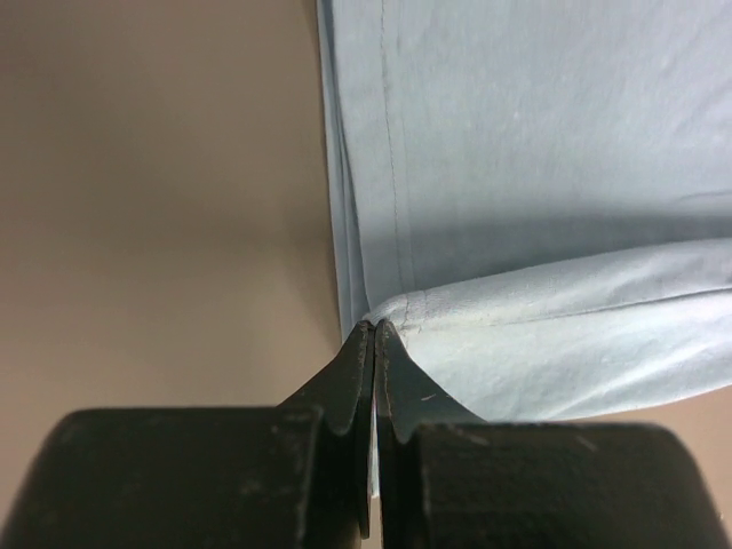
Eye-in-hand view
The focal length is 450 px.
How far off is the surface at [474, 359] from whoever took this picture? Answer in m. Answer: ~0.204 m.
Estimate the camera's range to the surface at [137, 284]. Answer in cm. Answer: ~16.0 cm.
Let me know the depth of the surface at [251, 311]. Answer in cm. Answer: ~17.7 cm.
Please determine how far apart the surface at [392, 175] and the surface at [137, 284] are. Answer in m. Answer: ~0.102 m.
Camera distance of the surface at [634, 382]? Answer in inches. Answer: ~9.3 in.
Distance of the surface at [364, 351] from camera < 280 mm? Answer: Yep.
